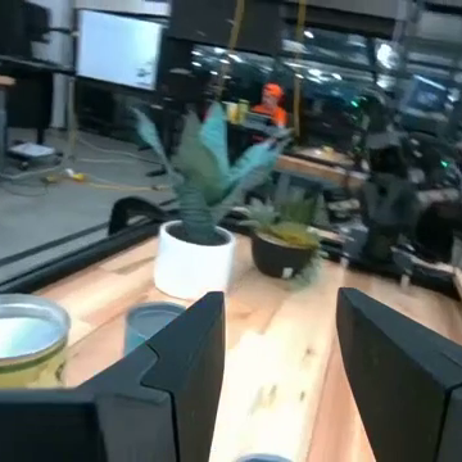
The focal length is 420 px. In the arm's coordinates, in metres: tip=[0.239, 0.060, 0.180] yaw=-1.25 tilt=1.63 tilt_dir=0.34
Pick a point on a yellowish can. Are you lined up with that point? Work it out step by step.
Yellowish can: at (1, 334)
Where the gripper would land if lowered straight down: below the image
Offset right in the image: about -0.128 m
Offset up in the image: about 0.109 m
Image right, in the arm's axes = (cos(yaw), sin(yaw)) = (cos(-1.25), sin(-1.25)) = (0.315, -0.949)
Image up, in the arm's axes = (-sin(yaw), cos(yaw)) = (0.949, 0.315)
Move = offset right * image right + offset up * image up = -0.128 * (0.315, -0.949) + 0.109 * (0.949, 0.315) = (0.063, 0.156) m
New position = tip + move = (0.239, 0.060) + (0.063, 0.156) = (0.302, 0.216) m
Length of the move = sqrt(0.063^2 + 0.156^2) = 0.168 m
Lined up (within 0.02 m)? 0.168 >= 0.02, so no
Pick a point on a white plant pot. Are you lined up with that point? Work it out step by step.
White plant pot: at (193, 267)
Where the gripper would land if lowered straight down: below the image
Offset right in the image: about -0.041 m
Offset up in the image: about 0.374 m
Image right, in the arm's axes = (cos(yaw), sin(yaw)) = (cos(-1.25), sin(-1.25)) = (0.315, -0.949)
Image up, in the arm's axes = (-sin(yaw), cos(yaw)) = (0.949, 0.315)
Move = offset right * image right + offset up * image up = -0.041 * (0.315, -0.949) + 0.374 * (0.949, 0.315) = (0.342, 0.157) m
New position = tip + move = (0.239, 0.060) + (0.342, 0.157) = (0.581, 0.217) m
Length of the move = sqrt(0.342^2 + 0.157^2) = 0.376 m
Lined up (within 0.02 m)? 0.376 >= 0.02, so no
